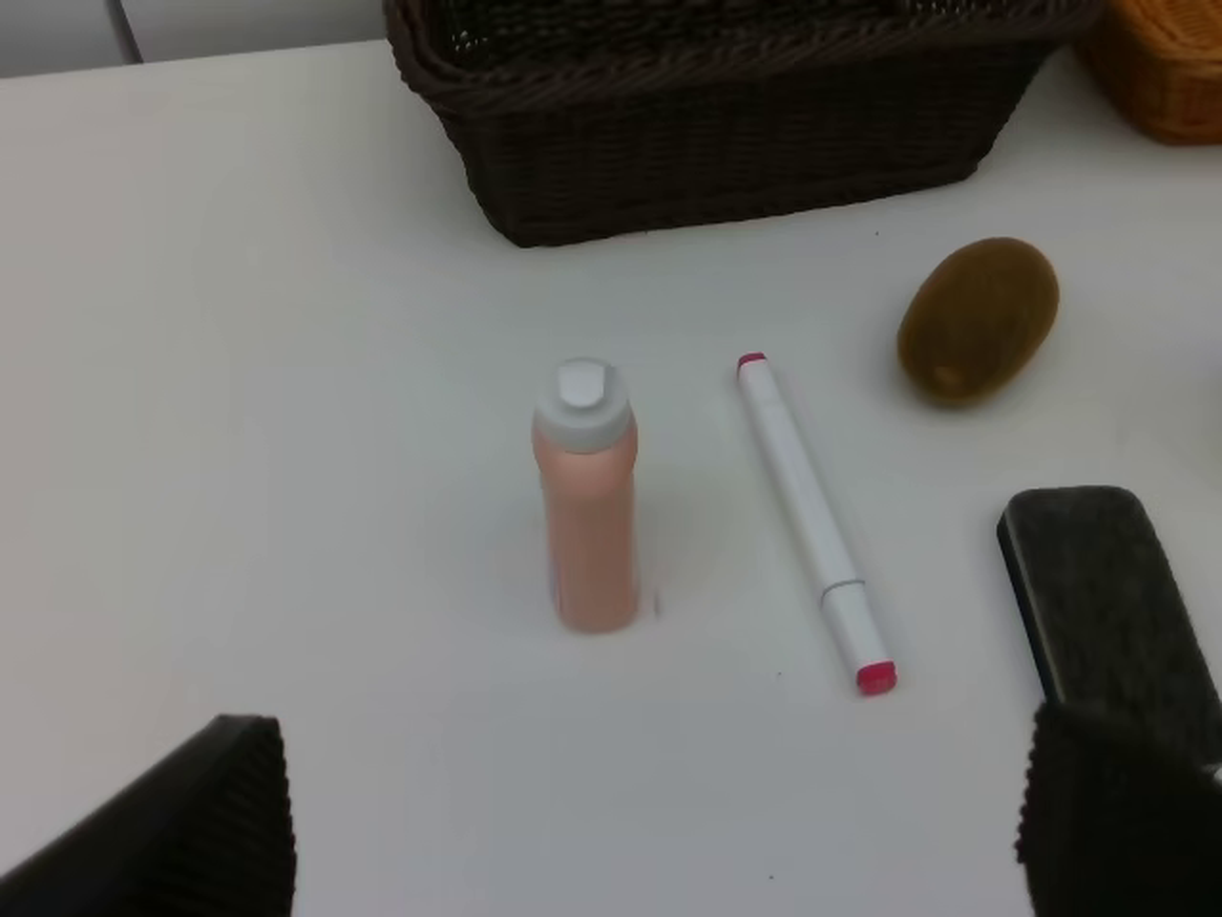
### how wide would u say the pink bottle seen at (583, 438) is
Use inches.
1.1

